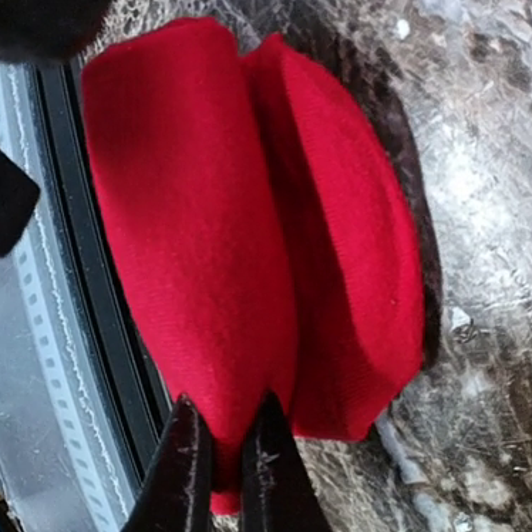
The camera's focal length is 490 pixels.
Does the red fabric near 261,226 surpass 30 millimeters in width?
Yes
